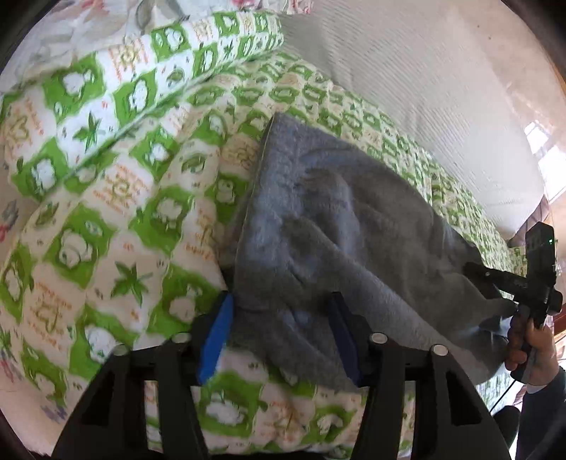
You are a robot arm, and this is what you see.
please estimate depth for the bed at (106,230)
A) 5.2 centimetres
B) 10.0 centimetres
B) 10.0 centimetres
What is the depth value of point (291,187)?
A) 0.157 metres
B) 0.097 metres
A) 0.157 metres
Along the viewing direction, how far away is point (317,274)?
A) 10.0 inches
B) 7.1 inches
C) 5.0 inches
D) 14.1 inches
C) 5.0 inches
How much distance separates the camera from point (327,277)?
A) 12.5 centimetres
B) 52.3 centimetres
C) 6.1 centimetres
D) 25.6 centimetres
A) 12.5 centimetres
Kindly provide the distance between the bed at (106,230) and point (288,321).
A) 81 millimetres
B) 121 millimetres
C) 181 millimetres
B) 121 millimetres
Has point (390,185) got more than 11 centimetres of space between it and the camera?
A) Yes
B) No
A) Yes
